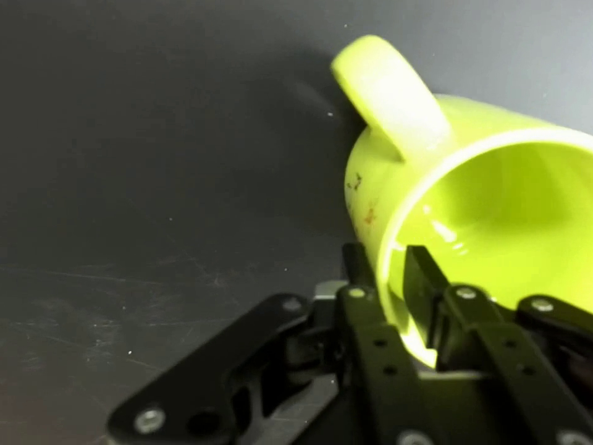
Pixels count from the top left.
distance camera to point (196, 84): 8.1 in.
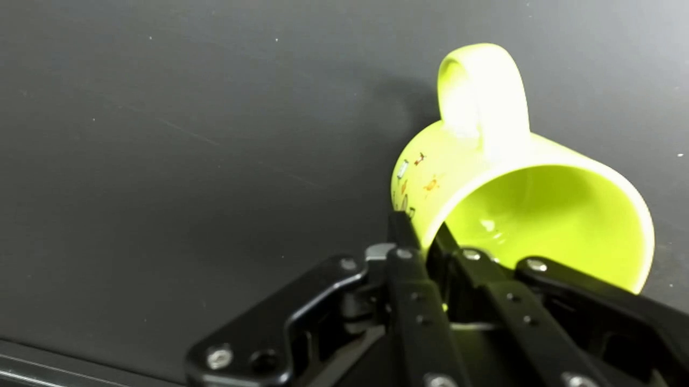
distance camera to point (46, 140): 9.3 in.
